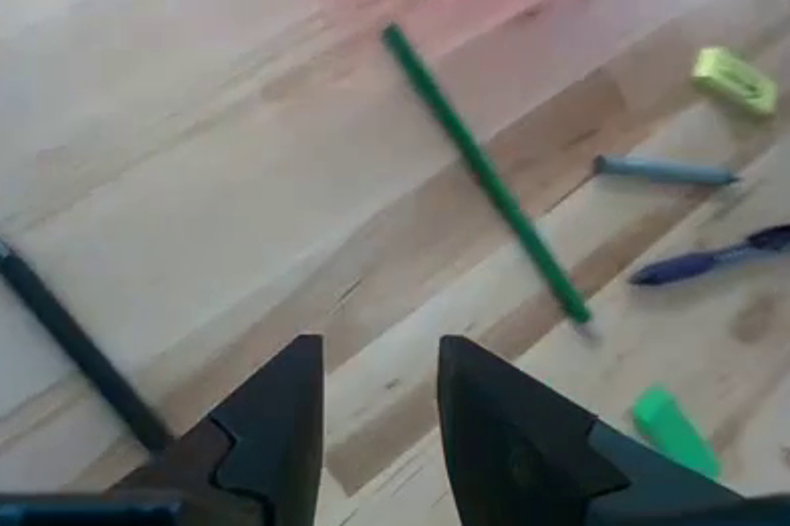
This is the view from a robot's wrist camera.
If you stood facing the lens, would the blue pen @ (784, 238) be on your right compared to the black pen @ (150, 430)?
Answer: No.
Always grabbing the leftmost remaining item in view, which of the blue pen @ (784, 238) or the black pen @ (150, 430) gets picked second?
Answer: The blue pen.
